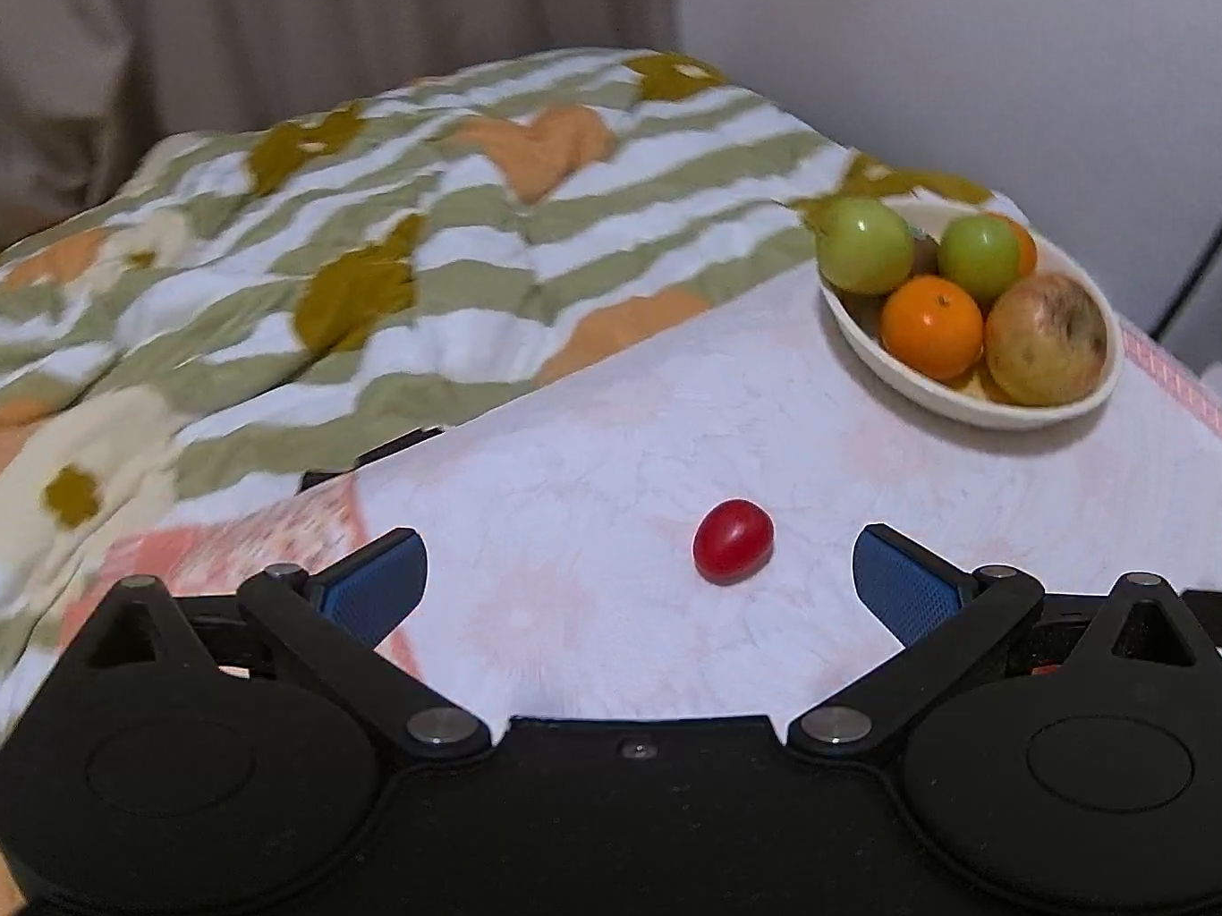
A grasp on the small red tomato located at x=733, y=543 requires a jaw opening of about 3.6 cm.
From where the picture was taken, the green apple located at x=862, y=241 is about 32.6 cm away.
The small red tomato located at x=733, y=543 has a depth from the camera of 26.3 cm.
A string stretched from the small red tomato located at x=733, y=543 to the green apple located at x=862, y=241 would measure 16.9 cm.
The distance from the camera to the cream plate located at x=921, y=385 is 30.5 cm.
